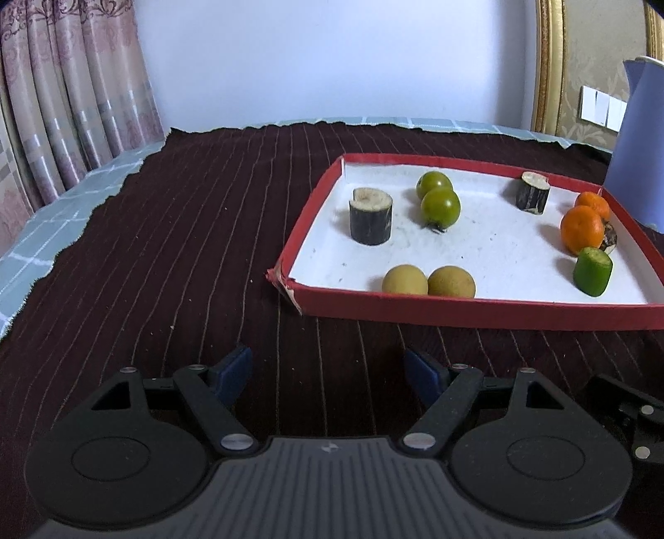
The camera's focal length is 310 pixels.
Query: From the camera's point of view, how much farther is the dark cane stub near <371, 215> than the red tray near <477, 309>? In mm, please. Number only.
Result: 67
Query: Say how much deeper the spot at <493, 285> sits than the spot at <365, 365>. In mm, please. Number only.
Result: 33
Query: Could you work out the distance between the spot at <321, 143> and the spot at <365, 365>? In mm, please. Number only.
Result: 372
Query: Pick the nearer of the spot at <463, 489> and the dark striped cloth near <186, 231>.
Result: spot at <463, 489>
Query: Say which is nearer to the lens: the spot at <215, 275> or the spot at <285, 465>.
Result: spot at <285, 465>
